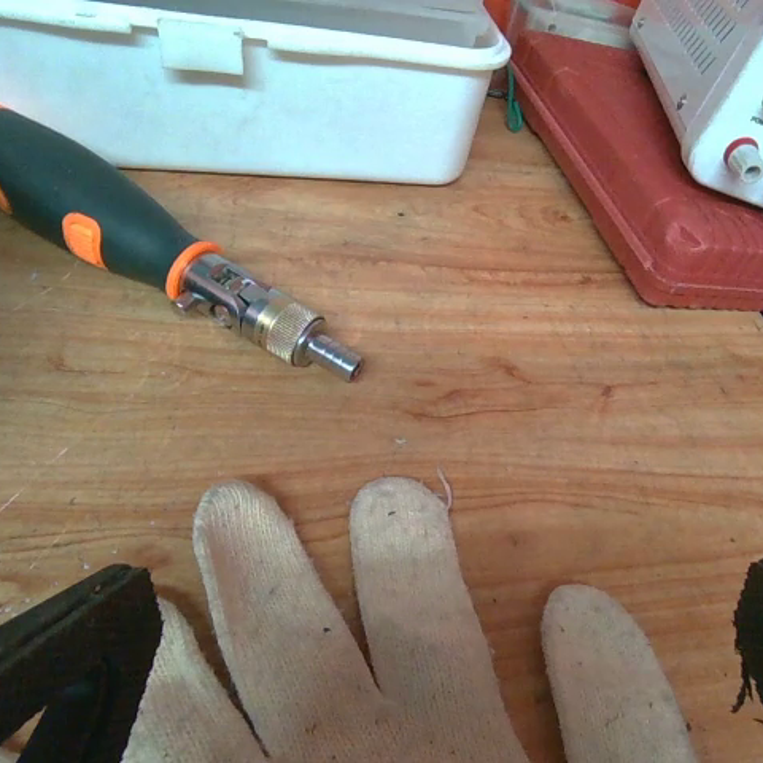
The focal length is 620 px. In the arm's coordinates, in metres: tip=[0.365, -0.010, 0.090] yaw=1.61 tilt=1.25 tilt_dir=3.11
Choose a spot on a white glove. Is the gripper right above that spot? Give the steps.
White glove: at (313, 703)
Spot straight below the gripper: (391, 721)
Error right in the picture ≈ -0.019 m
Error up in the picture ≈ 0.004 m
Picture right, in the arm's axes = (cos(yaw), sin(yaw)) = (cos(1.61), sin(1.61)) = (-0.039, 0.999)
Picture up, in the arm's axes = (-sin(yaw), cos(yaw)) = (-0.999, -0.039)
Move = error right · picture right + error up · picture up = -0.019 · (-0.039, 0.999) + 0.004 · (-0.999, -0.039) = (-0.003, -0.019) m
New position = tip + move = (0.365, -0.010) + (-0.003, -0.019) = (0.362, -0.029) m
Distance to move = √((-0.003)² + (-0.019)²) = 0.019 m
Lined up (within 0.02 m)? 0.019 < 0.02, so yes
